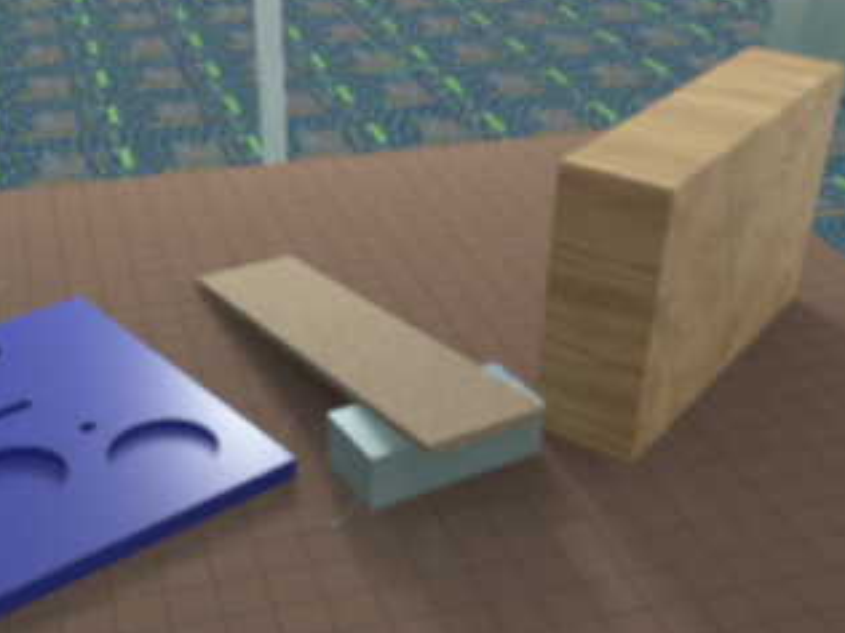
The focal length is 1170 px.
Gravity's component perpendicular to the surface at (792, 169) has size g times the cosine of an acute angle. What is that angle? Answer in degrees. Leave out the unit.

90

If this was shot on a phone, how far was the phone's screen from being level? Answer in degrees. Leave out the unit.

61

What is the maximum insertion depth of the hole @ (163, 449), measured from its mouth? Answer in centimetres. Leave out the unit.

0.4

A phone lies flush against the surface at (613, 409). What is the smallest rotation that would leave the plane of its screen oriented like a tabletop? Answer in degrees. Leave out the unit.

90

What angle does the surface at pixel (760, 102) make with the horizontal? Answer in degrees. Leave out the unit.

1

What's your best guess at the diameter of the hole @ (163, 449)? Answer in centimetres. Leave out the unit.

4.0

